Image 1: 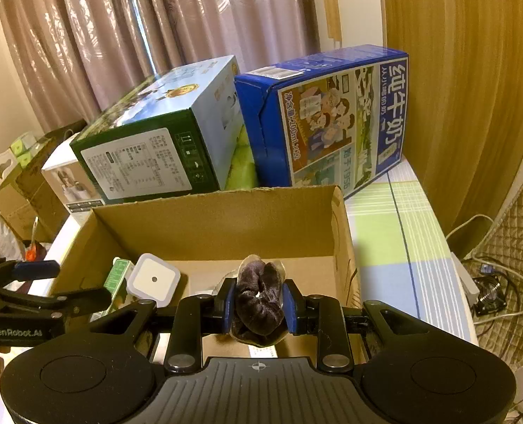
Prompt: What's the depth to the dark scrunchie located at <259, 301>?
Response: About 11.8 centimeters from the camera.

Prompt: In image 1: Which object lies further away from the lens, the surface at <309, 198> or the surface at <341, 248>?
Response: The surface at <309, 198> is deeper.

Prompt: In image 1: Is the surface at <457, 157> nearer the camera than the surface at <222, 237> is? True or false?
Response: false

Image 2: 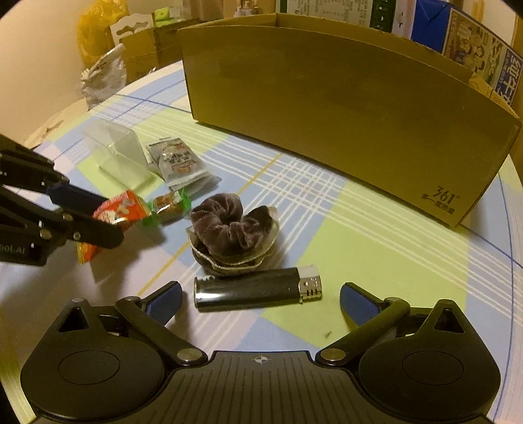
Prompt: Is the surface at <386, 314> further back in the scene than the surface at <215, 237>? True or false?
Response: false

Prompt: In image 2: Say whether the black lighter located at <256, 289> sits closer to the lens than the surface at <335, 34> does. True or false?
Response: true

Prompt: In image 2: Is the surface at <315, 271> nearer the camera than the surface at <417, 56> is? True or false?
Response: true

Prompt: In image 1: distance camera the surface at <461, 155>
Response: Estimated at 49.7 centimeters.

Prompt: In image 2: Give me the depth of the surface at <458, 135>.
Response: It's 12.5 centimeters away.

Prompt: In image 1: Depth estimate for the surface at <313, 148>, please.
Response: I'd estimate 32.4 centimeters.

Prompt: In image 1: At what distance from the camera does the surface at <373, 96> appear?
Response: Looks like 33.2 centimeters.

